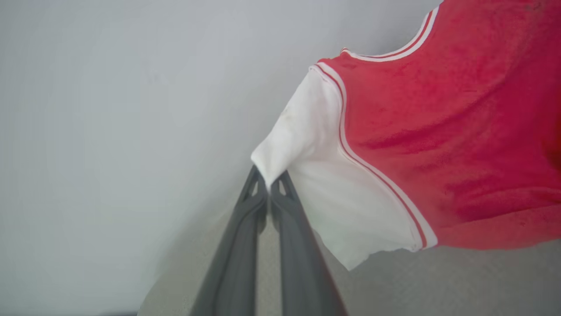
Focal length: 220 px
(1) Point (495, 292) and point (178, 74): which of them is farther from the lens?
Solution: Point (178, 74)
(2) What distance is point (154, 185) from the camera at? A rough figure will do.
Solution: Approx. 51 centimeters
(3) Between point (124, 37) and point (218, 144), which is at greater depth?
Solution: Point (218, 144)
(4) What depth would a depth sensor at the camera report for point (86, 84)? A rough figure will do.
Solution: Approx. 35 centimeters
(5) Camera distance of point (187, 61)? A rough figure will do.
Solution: Approx. 40 centimeters
